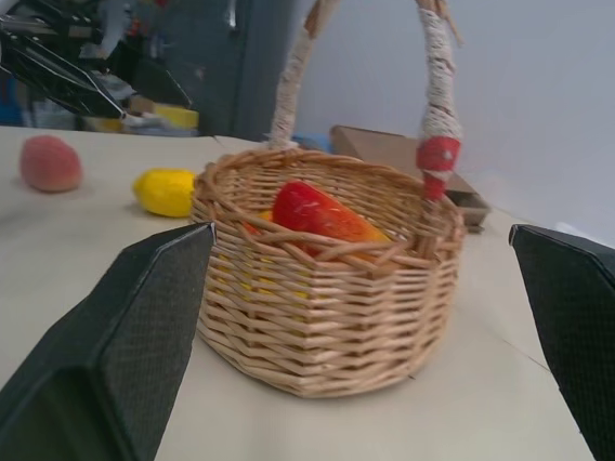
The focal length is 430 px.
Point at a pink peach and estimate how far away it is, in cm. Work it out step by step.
Position in the image: (50, 163)
Endpoints: (50, 134), (50, 193)
Apparent size = 193 - 134 = 59 px
Real size ≈ 6.3 cm
Depth = focal length × real size / apparent size = 430 × 6.3 / 59 = 45.9 cm
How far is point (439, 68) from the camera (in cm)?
23.2
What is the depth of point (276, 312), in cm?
24.4
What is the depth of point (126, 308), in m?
0.060
